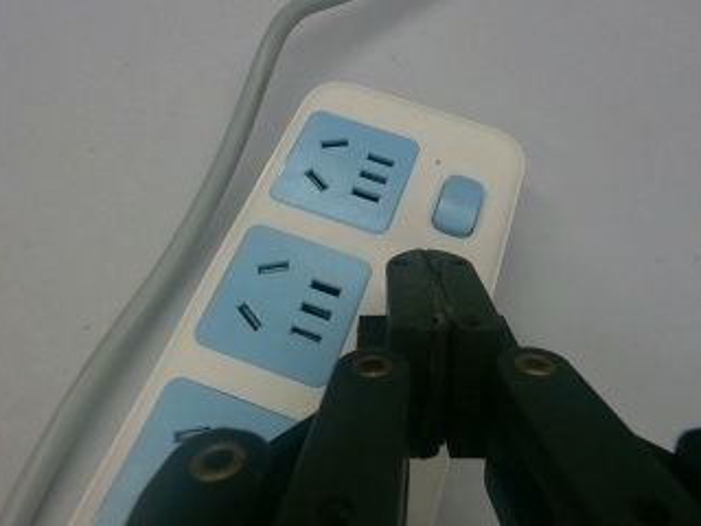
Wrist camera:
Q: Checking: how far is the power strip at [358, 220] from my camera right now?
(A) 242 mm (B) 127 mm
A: (B)
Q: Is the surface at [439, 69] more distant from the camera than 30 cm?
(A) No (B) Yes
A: (A)
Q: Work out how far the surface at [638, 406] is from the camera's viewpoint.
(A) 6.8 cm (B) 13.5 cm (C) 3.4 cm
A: (B)
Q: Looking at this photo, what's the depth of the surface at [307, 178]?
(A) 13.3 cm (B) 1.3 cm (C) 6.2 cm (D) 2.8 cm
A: (A)
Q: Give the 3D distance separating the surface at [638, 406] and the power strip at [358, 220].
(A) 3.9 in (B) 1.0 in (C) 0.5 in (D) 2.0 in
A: (A)
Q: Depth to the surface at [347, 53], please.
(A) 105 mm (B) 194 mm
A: (B)
